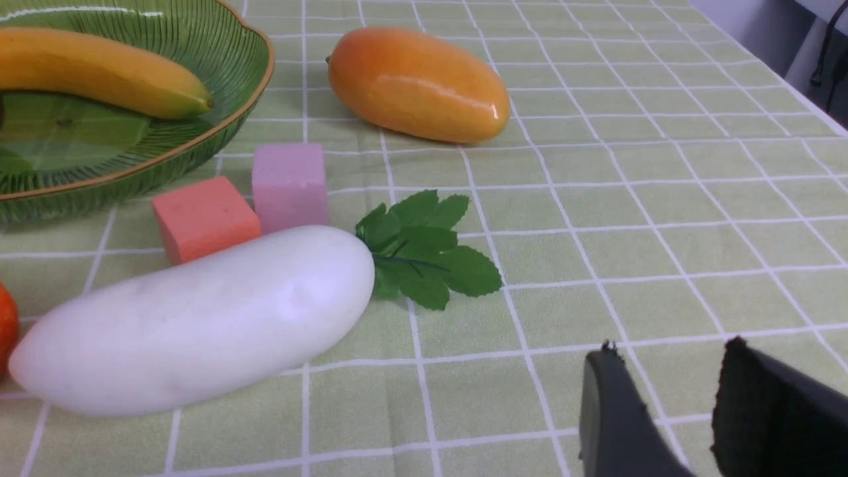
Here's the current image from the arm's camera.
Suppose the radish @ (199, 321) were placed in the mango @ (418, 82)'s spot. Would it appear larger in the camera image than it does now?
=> no
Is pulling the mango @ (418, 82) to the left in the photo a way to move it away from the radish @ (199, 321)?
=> no
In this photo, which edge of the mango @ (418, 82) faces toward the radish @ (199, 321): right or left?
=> left
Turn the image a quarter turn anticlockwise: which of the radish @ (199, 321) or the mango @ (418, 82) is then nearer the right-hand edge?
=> the radish
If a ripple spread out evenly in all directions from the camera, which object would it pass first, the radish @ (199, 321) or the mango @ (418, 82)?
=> the radish
